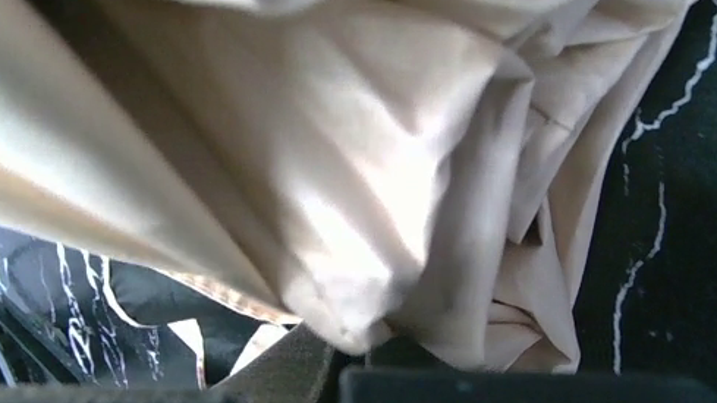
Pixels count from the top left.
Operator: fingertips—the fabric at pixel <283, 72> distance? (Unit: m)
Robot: 0.073 m
